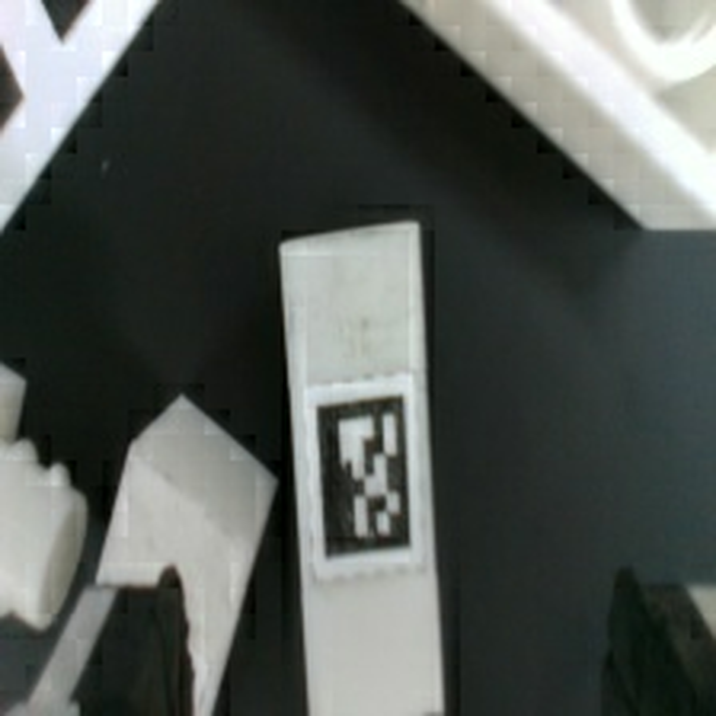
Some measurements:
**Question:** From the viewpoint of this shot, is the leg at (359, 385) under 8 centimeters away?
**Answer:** No

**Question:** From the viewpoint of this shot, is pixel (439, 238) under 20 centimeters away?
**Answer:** Yes

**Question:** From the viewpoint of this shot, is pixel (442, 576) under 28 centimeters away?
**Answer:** Yes

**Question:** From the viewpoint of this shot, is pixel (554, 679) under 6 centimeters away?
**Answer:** No

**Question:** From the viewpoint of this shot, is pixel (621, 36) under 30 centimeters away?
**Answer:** Yes

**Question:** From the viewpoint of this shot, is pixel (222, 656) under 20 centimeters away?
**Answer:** Yes

